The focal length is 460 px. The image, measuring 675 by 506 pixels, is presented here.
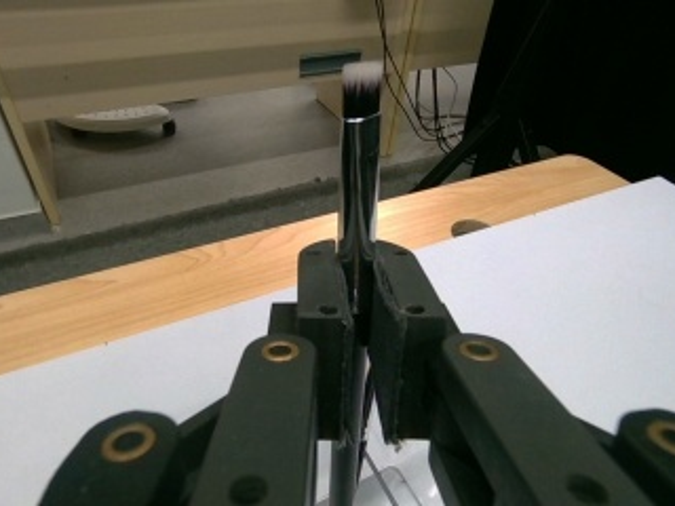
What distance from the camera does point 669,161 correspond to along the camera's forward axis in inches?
44.65

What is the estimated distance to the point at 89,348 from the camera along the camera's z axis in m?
0.294

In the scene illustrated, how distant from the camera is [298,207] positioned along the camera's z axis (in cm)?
146.6

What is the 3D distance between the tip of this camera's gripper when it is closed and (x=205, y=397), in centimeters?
20.3

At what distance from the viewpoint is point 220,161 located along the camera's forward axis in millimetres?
1627

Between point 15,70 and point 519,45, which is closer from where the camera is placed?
point 15,70

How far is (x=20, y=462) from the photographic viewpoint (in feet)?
0.775

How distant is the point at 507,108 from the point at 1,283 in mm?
1494

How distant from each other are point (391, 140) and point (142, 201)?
36.38 inches

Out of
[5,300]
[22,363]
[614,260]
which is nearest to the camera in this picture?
[22,363]

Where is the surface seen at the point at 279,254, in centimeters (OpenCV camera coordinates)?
(-5.3, 0.1, 41.1)

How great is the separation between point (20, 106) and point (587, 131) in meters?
1.494

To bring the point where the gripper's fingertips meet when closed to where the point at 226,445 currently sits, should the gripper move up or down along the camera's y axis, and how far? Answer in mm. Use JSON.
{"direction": "down", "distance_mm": 16}

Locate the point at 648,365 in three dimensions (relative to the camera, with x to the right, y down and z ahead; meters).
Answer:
(0.218, 0.079, 0.336)

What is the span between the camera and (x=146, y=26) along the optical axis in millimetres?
1102

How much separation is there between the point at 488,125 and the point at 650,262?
1.108 meters

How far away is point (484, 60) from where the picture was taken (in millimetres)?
1391

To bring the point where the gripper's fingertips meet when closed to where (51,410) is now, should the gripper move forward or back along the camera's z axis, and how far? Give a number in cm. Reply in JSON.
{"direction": "forward", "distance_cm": 14.8}

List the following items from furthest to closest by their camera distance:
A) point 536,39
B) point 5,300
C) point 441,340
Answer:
point 536,39, point 5,300, point 441,340

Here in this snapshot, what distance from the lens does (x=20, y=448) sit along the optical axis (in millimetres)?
242

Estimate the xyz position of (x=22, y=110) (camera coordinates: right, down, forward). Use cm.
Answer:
(-78.6, -35.6, 107.6)

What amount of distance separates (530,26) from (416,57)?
0.399m

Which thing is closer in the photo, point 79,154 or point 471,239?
point 471,239

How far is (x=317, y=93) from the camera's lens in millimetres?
2096

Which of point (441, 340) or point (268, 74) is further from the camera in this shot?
point (268, 74)

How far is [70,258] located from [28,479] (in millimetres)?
1123

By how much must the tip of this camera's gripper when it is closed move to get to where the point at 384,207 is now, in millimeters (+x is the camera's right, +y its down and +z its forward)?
(46, -54, 369)
